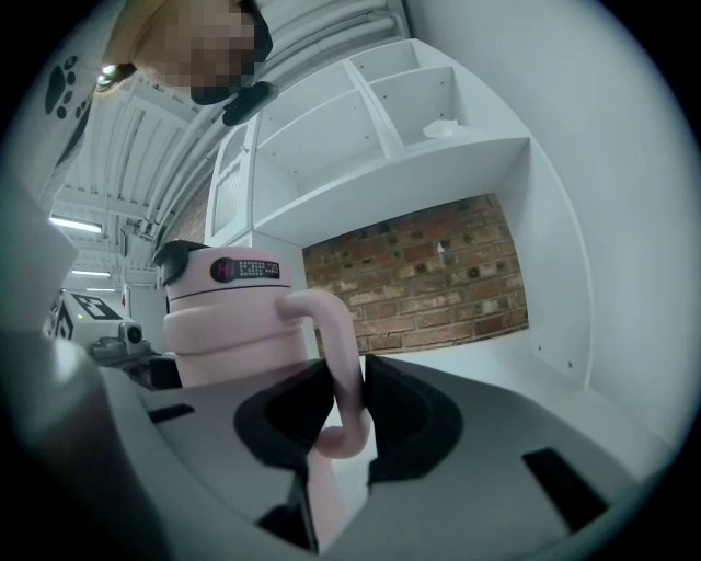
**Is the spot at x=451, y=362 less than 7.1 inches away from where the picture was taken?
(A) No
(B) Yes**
A

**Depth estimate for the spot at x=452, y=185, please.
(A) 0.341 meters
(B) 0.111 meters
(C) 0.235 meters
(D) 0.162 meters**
A

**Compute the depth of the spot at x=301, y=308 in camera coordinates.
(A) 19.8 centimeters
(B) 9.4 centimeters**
B

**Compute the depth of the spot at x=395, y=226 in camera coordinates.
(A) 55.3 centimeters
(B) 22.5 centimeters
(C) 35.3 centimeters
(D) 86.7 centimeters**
A

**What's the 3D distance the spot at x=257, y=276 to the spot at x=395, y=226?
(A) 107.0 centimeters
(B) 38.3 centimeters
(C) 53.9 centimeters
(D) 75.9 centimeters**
C

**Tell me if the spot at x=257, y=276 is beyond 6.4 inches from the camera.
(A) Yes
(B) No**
B

